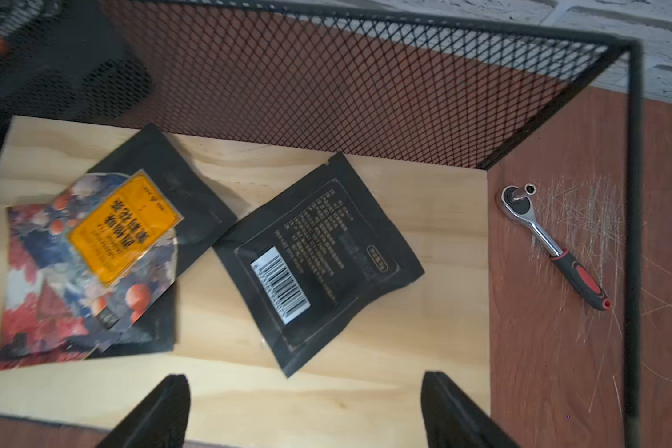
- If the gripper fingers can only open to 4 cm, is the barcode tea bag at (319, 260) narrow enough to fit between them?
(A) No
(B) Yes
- (A)
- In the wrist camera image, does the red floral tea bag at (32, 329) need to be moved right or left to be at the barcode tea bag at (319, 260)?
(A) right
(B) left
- (A)
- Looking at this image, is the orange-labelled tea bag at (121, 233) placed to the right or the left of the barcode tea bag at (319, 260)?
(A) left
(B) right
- (A)
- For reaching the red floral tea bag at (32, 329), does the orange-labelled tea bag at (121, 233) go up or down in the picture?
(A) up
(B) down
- (B)
